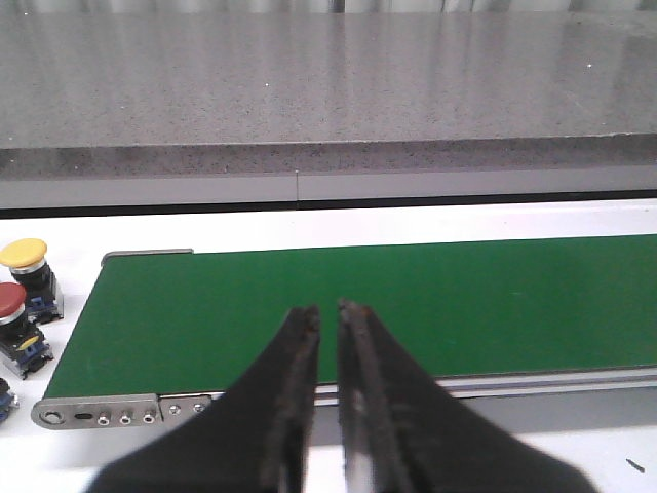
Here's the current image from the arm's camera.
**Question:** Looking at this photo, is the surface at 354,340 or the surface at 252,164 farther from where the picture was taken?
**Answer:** The surface at 252,164.

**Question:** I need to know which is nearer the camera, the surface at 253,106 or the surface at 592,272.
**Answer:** The surface at 592,272.

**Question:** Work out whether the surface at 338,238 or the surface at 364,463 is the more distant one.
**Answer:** The surface at 338,238.

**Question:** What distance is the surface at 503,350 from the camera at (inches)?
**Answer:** 14.1 inches.

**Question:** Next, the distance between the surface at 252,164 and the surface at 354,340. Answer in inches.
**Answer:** 20.0 inches.

